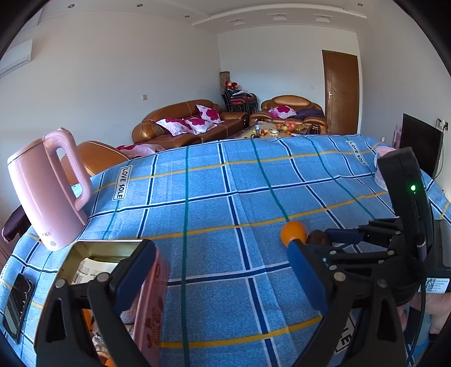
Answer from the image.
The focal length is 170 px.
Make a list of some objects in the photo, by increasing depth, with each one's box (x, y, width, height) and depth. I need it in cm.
1. orange fruit: [280, 220, 27, 27], 19.7 cm
2. brown leather sofa: [61, 141, 68, 44], 87.8 cm
3. pink and white pillow: [116, 143, 49, 16], 129.2 cm
4. pink and white pillow: [156, 119, 38, 17], 205.9 cm
5. brown leather sofa: [132, 100, 117, 49], 208.6 cm
6. pink and white pillow: [185, 117, 31, 18], 236.5 cm
7. brown wooden door: [322, 50, 38, 85], 243.9 cm
8. pink and white pillow: [196, 105, 25, 19], 284.3 cm
9. pink and white pillow: [268, 105, 29, 14], 289.7 cm
10. brown leather sofa: [249, 95, 79, 39], 305.0 cm

